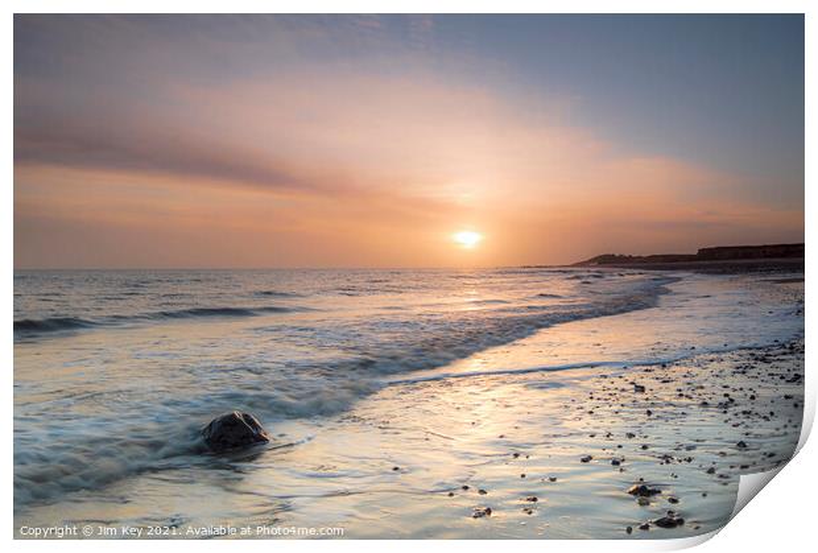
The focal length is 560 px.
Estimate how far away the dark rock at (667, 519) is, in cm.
316.4
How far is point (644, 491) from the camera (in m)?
3.444
